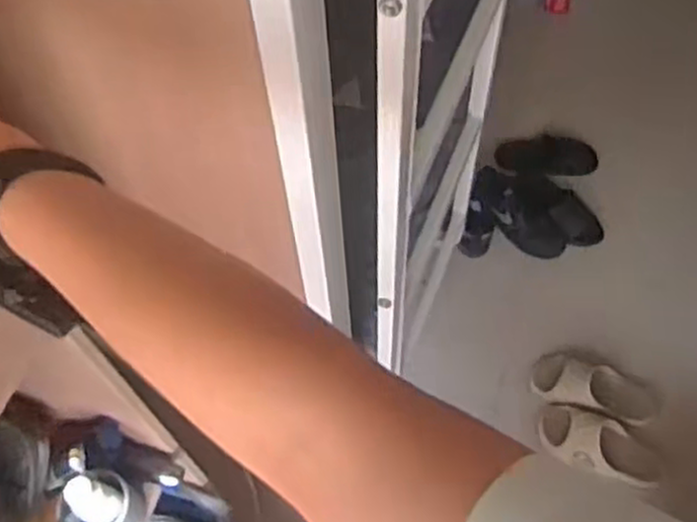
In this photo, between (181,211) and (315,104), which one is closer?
(315,104)

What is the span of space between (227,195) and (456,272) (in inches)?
50.54

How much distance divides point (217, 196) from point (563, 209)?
139.2 centimetres

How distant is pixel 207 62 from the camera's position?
598mm

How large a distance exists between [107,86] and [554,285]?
5.070ft

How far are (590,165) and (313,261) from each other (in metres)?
1.42

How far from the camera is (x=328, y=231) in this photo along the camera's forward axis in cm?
77.4

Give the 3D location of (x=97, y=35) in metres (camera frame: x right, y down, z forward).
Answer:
(-0.201, -0.183, 0.626)

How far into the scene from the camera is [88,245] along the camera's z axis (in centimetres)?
36.0

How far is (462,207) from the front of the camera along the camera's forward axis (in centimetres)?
133.9

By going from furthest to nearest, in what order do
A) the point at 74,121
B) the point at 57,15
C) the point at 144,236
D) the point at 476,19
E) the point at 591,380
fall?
1. the point at 591,380
2. the point at 476,19
3. the point at 74,121
4. the point at 57,15
5. the point at 144,236

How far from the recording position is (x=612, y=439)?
5.296ft

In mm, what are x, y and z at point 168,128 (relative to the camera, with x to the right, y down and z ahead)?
(-162, -121, 701)

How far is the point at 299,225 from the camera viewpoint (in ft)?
2.46

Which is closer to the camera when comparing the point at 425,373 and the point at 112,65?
the point at 112,65

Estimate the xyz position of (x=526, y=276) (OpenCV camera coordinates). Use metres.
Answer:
(0.484, 0.043, 2.011)

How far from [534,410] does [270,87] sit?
1312mm

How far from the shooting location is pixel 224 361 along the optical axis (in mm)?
329

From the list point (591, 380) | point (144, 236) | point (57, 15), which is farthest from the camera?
point (591, 380)

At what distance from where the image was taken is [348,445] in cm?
29.2

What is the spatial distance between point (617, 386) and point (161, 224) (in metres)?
1.52

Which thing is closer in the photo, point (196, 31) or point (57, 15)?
point (196, 31)

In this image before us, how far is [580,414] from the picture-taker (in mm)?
1652
